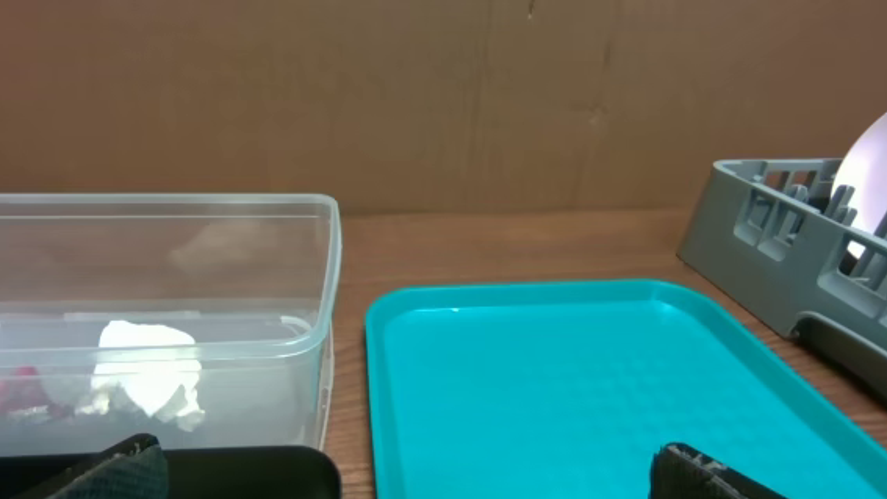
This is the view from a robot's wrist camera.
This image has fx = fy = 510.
* **the teal tray at (540, 380) along-axis offset from the fingertips:** 0.225 meters
* **hand lateral shift for the teal tray at (540, 380):** 0.092 meters right
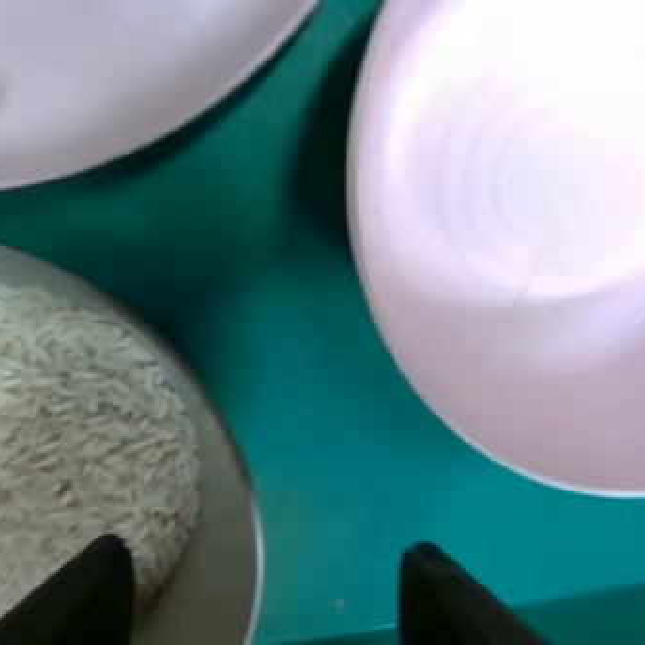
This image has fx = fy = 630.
* **the teal tray at (200, 227) along-axis offset from the fingertips:** 0.074 meters
* **hand lateral shift for the teal tray at (200, 227):** 0.015 meters left
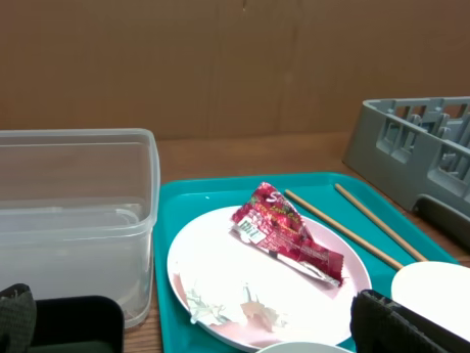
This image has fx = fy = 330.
* **the grey rack at (433, 151) along-axis offset from the fingertips:** 0.311 meters
* **hand lateral shift for the thin wooden chopstick at (359, 238):** 0.185 meters right
